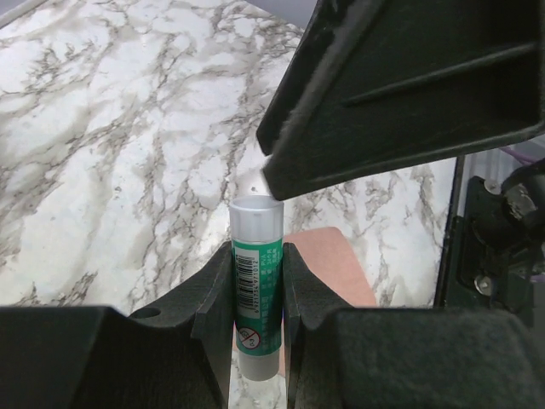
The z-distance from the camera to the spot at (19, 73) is 45 cm.
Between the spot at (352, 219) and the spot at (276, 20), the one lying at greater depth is the spot at (276, 20).
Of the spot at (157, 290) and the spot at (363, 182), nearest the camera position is the spot at (157, 290).
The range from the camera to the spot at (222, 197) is 43 cm.
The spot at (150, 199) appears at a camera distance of 40 cm.
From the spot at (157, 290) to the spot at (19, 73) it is 36 cm.
